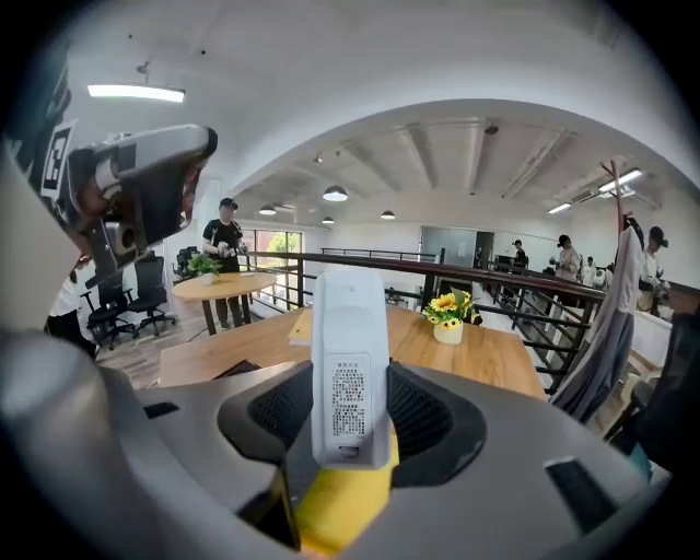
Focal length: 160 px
**If you measured from the camera, would the point at (292,237) or the white remote control at pixel (350,372) be closer?**
The white remote control at pixel (350,372).

**Which of the two, the point at (300,186) or the point at (210,210), is further from the camera?**
The point at (300,186).

**Find the distance between the point at (221,168) and the camera.**
7.0 ft.

